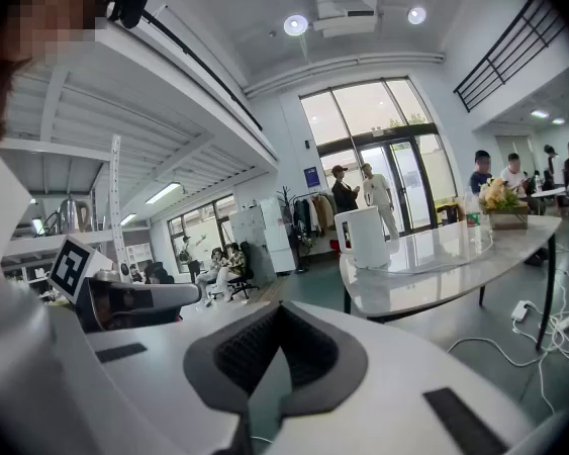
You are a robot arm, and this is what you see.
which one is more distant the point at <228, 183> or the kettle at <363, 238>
point at <228, 183>
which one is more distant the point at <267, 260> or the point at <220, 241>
point at <220, 241>
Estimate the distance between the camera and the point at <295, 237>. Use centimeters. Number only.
338
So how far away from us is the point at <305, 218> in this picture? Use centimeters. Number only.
338
